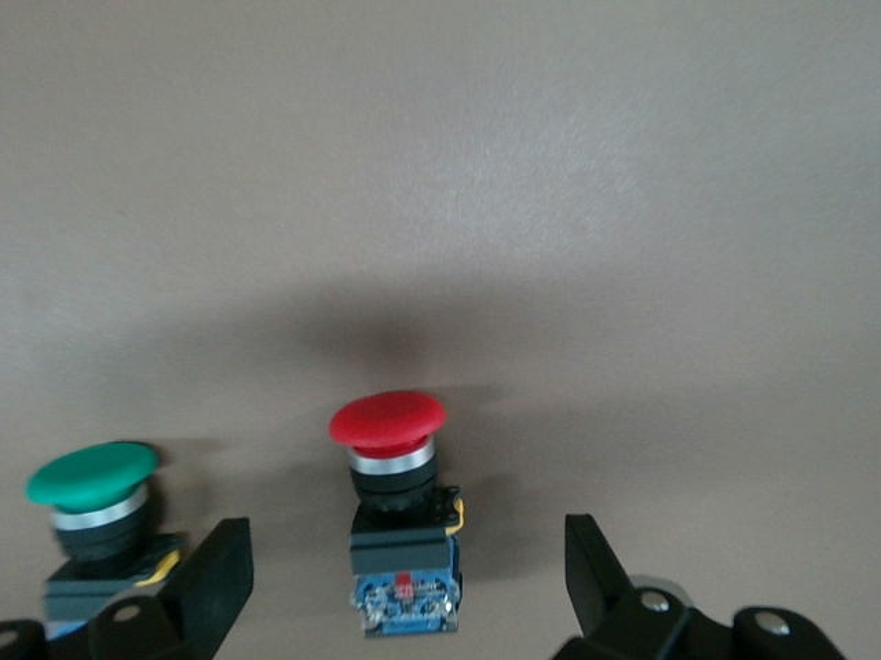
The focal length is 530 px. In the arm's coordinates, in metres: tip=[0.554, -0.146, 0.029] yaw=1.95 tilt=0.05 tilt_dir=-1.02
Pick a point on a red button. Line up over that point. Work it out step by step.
Red button: pixel (393, 512)
Going straight down, the gripper lands at: (415, 493)
Offset right in the image ≈ -0.008 m
Offset up in the image ≈ -0.007 m
Image right, in the arm's axes = (cos(yaw), sin(yaw)) = (cos(1.95), sin(1.95)) = (-0.370, 0.929)
Image up, in the arm's axes = (-sin(yaw), cos(yaw)) = (-0.929, -0.370)
Move = offset right * image right + offset up * image up = -0.008 * (-0.370, 0.929) + (-0.007) * (-0.929, -0.370) = (0.009, -0.005) m
New position = tip + move = (0.554, -0.146) + (0.009, -0.005) = (0.563, -0.151) m
Distance to move = sqrt(0.009^2 + (-0.005)^2) = 0.010 m
Lined up before the move (within 0.02 m)? 0.010 < 0.02, so yes
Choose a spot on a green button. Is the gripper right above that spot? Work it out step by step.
Green button: pixel (92, 530)
Going straight down, the gripper lands at: (415, 493)
Offset right in the image ≈ -0.112 m
Offset up in the image ≈ -0.010 m
Image right, in the arm's axes = (cos(yaw), sin(yaw)) = (cos(1.95), sin(1.95)) = (-0.370, 0.929)
Image up, in the arm's axes = (-sin(yaw), cos(yaw)) = (-0.929, -0.370)
Move = offset right * image right + offset up * image up = -0.112 * (-0.370, 0.929) + (-0.010) * (-0.929, -0.370) = (0.051, -0.100) m
New position = tip + move = (0.554, -0.146) + (0.051, -0.100) = (0.605, -0.246) m
Distance to move = sqrt(0.051^2 + (-0.100)^2) = 0.112 m
Lined up (within 0.02 m)? 0.112 >= 0.02, so no
